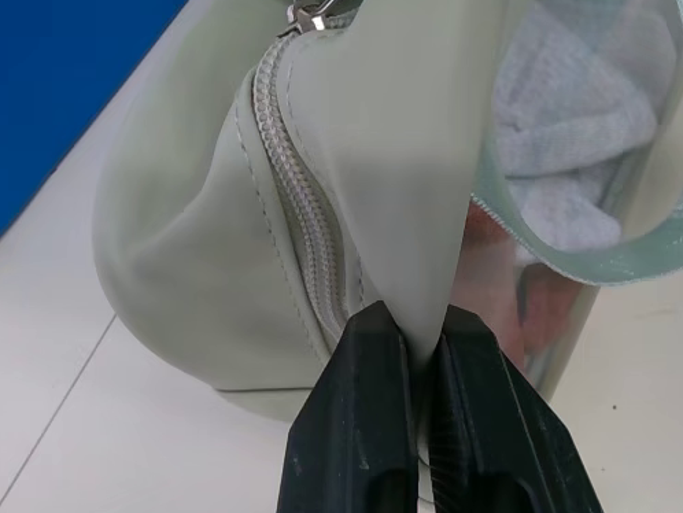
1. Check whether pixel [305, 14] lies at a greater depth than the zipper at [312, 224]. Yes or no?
yes
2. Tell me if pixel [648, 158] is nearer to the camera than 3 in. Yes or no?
no
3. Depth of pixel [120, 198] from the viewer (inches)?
4.6 in
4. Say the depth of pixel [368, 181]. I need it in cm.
7.9 cm
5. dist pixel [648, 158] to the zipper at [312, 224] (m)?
0.151 m
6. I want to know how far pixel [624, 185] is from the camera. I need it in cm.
18.7 cm
